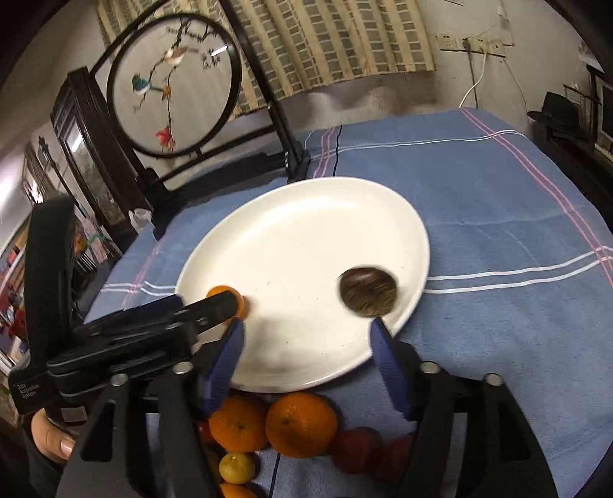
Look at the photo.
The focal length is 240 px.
the surface at (337, 81) / the surface at (343, 63) distance (mm) = 79
closest to lens, the surface at (188, 111) or the surface at (311, 371) = surface at (311, 371)
excess range of the surface at (337, 81) relative to the surface at (267, 335) (mm) = 508
